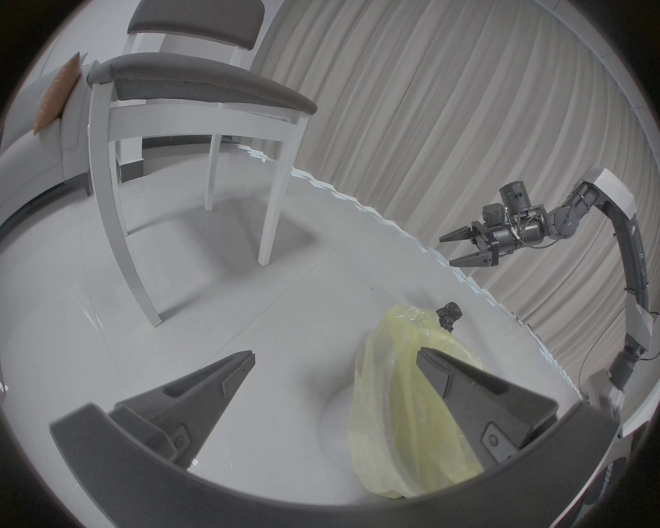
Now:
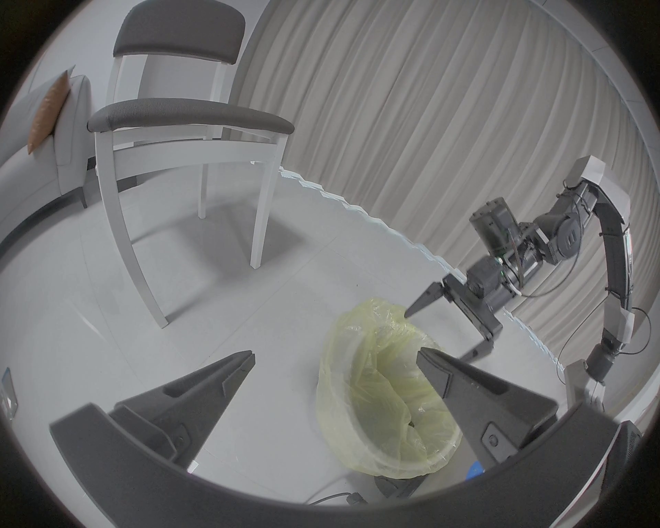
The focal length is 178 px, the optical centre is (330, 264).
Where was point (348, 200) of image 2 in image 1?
[361, 201]
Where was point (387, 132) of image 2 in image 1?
[403, 132]
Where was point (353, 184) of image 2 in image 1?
[366, 184]
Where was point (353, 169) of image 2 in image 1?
[366, 169]
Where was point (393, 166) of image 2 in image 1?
[408, 168]
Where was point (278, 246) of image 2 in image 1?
[289, 244]
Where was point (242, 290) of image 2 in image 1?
[247, 289]
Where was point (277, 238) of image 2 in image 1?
[287, 235]
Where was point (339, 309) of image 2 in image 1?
[354, 314]
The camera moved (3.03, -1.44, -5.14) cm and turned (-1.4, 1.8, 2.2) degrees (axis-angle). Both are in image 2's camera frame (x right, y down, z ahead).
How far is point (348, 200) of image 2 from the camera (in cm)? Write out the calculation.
In image 1: (361, 201)
Lens distortion: small
Corrected for the turn = (361, 201) rotated by (1.4, -1.8, -2.2) degrees = (353, 195)
Parallax in x = 353 - 348 = 5 px, too small to triangulate
Depth ≈ 138.5 cm
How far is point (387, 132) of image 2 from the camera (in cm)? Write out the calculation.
In image 1: (403, 132)
Lens distortion: too large to triangulate
Depth ≈ 101.8 cm
